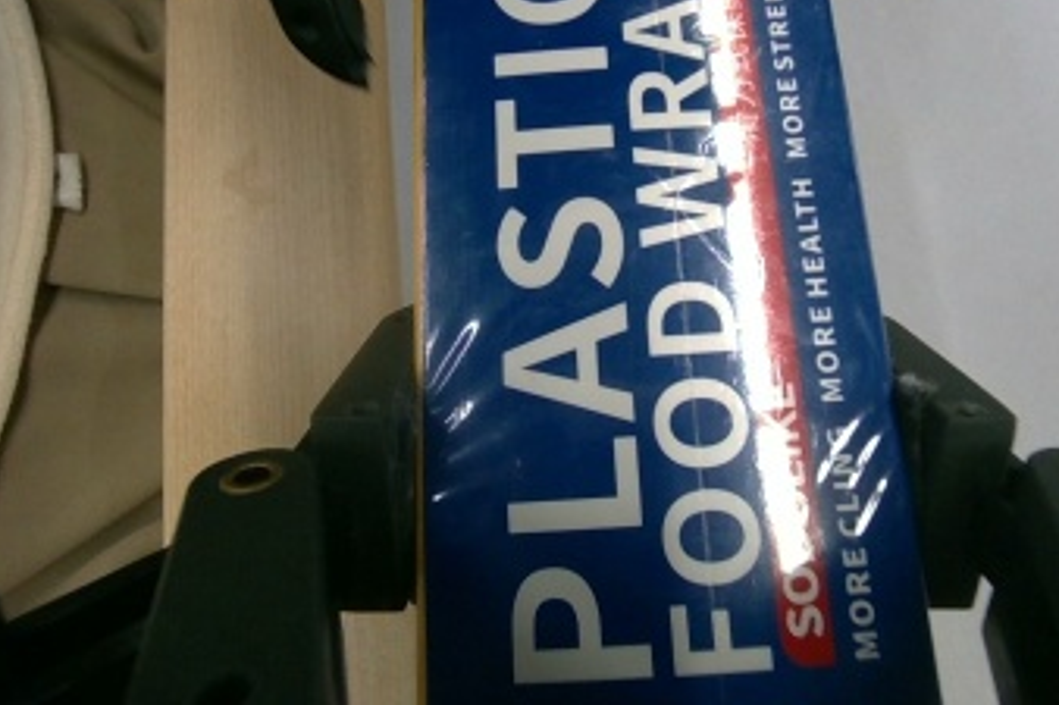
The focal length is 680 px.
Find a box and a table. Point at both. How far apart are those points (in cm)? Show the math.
Box: pixel (634, 343), depth ≈ 6.9 cm
Table: pixel (277, 189), depth ≈ 20.2 cm
Offset across the image ≈ 10.7 cm
Depth offset = 20.2 - 6.9 = 13.3 cm
Straight-line distance = √(offset across the image² + depth offset²) = √(10.7² + 13.3²) = 17.1 cm
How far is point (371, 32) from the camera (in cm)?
20.2
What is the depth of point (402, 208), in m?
0.19
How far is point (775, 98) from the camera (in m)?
0.07
